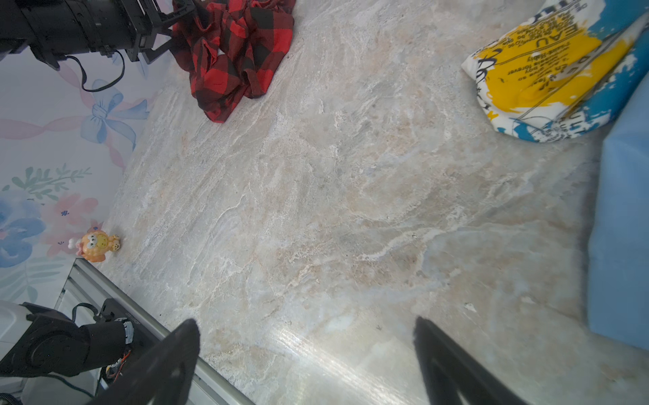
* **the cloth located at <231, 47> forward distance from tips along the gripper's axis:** 39.9cm
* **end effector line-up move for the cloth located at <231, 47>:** left by 13.0cm; up by 13.4cm
